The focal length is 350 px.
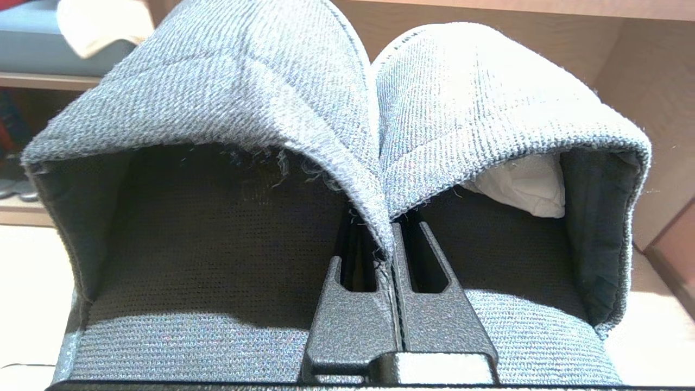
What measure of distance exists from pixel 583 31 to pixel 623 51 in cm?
13.1

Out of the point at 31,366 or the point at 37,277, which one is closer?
the point at 31,366

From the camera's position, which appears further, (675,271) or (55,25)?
(675,271)

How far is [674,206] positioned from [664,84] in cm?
32.4

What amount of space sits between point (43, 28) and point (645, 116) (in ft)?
4.733

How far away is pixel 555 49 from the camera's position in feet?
3.663

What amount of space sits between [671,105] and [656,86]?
3.12 inches

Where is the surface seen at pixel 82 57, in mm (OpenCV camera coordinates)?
(-502, -262, 652)

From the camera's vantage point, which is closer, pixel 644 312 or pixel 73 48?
pixel 73 48

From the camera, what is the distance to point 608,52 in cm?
111.3

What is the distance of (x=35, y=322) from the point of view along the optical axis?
2.470 feet

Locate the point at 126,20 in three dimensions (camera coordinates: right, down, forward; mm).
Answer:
(-428, -337, 664)

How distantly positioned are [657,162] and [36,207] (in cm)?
164.2

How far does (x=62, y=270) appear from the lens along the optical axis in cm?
85.2

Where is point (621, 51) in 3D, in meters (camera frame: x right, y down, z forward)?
(0.839, -0.446, 1.064)

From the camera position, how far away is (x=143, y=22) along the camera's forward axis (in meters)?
0.678

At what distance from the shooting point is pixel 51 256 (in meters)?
0.884

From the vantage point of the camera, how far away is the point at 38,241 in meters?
0.913

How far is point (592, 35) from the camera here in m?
1.087

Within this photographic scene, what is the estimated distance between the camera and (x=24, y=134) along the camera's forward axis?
42.40 inches

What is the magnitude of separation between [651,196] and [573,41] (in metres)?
0.531
